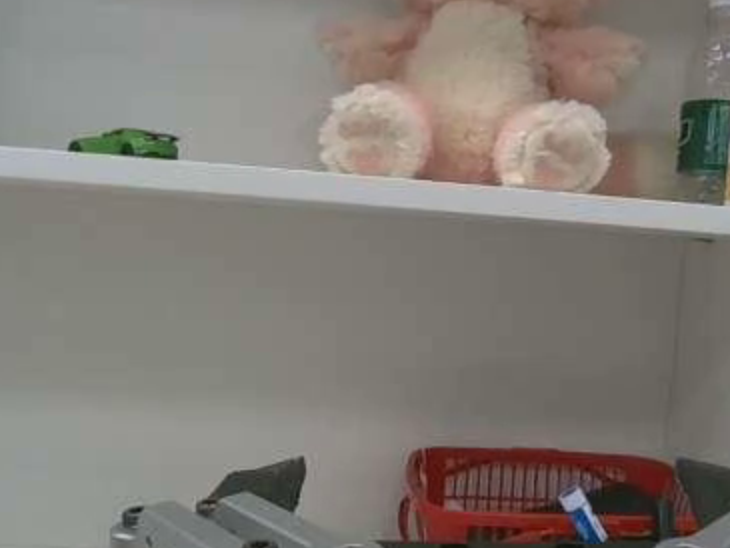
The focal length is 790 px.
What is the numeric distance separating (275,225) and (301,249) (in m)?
0.032

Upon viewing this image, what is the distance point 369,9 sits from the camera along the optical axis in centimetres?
71.0

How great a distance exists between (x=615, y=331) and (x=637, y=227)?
26.3cm

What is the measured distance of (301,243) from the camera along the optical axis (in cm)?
72.2

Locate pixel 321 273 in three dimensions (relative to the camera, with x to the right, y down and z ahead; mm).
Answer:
(-38, 0, 724)

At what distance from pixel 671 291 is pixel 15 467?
62.7cm

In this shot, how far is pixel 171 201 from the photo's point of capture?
722mm

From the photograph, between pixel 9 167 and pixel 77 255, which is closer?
pixel 9 167

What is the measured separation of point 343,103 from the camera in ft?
1.709

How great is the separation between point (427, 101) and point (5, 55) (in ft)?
1.273

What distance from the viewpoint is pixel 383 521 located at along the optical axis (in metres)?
0.735

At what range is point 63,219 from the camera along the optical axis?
725mm

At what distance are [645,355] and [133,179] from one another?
48.9 centimetres

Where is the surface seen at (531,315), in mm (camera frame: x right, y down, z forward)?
(156, 39, 724)

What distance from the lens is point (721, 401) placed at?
61.8cm

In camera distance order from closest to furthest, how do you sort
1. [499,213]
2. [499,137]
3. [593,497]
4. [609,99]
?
[499,213]
[499,137]
[609,99]
[593,497]

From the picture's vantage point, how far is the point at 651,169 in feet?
2.124

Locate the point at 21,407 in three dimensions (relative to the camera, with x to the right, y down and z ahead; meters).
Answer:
(-0.306, 0.120, 0.736)

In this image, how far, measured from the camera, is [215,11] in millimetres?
713

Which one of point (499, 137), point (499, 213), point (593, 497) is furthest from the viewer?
point (593, 497)

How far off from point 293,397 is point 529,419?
8.75 inches

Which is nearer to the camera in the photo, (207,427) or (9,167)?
(9,167)

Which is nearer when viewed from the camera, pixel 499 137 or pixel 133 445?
pixel 499 137
